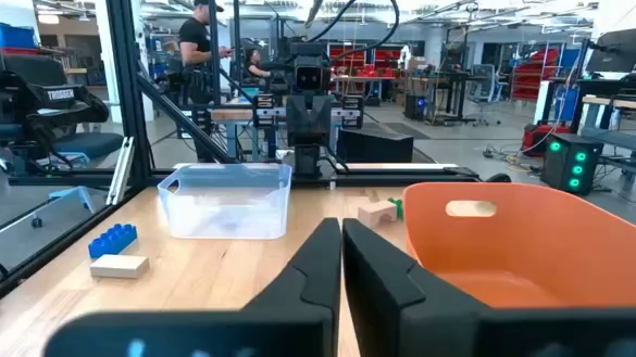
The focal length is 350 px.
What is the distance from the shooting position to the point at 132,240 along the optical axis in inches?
19.71

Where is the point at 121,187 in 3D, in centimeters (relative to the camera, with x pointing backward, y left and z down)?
(-64.9, 37.1, 1.6)

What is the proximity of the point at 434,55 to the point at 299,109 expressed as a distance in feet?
18.737

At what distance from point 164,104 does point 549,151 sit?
3736 millimetres

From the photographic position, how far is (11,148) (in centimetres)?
68.0

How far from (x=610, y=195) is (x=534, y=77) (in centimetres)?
330.8

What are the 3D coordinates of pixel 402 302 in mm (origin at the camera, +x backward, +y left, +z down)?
(-62, -15, 22)

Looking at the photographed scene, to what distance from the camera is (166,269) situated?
432 mm

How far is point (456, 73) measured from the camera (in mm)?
5603

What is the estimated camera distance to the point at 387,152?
254.8cm

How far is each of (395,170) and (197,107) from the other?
58.33 inches

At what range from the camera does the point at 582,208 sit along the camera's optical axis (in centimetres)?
37.6

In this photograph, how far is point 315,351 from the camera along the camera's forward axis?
0.035 m

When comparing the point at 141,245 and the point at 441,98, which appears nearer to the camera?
the point at 141,245

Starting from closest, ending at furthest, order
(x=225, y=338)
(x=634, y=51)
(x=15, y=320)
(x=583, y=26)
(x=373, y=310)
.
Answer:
(x=225, y=338) < (x=373, y=310) < (x=15, y=320) < (x=634, y=51) < (x=583, y=26)

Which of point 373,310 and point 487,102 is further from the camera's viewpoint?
point 487,102

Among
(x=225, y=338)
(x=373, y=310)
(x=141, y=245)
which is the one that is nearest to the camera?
(x=225, y=338)

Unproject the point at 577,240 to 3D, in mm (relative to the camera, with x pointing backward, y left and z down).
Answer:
(-376, -277, 66)

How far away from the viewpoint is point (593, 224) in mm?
361

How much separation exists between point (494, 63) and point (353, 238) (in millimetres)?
6466

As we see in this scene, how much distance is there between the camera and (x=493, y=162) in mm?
3813

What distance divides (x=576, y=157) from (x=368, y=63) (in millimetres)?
3632

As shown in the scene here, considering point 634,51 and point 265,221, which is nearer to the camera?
point 265,221
